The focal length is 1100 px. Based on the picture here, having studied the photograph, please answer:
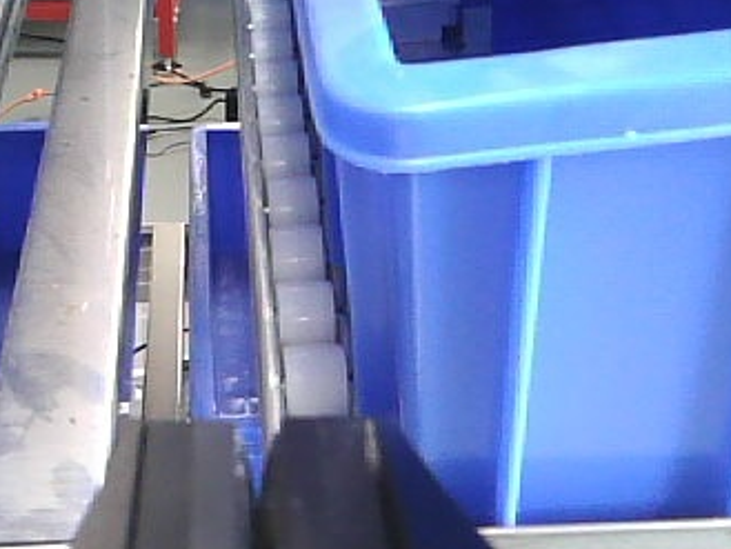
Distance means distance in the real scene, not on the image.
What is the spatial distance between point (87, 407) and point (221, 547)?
24.9cm

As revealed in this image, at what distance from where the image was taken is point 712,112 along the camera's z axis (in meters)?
0.224

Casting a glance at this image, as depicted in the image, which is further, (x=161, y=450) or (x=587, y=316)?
(x=587, y=316)

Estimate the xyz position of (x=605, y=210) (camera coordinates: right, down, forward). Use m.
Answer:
(0.053, -0.015, 0.252)

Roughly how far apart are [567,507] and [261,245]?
187 millimetres

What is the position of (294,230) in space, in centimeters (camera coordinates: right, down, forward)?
(-3.0, -1.9, 46.5)

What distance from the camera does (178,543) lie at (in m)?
0.091

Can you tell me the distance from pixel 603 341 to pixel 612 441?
37 mm

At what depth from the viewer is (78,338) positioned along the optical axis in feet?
1.150

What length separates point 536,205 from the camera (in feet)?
0.807

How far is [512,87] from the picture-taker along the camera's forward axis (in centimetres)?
22.4

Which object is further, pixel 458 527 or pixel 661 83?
pixel 661 83

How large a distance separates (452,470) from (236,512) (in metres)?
0.218

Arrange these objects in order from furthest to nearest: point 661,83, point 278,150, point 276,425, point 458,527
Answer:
1. point 278,150
2. point 276,425
3. point 661,83
4. point 458,527

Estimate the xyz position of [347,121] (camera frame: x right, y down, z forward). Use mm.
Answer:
(-4, -32, 228)

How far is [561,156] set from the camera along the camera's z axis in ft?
0.788

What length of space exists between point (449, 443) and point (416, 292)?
0.181 ft

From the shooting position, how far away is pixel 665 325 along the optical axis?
27.8 cm

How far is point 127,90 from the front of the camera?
483 millimetres

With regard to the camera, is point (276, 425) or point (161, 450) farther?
point (276, 425)

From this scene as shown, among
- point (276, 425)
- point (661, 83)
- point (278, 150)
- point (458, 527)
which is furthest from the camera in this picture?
point (278, 150)

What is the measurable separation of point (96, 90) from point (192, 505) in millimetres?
412

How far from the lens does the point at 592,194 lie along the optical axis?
0.249 metres
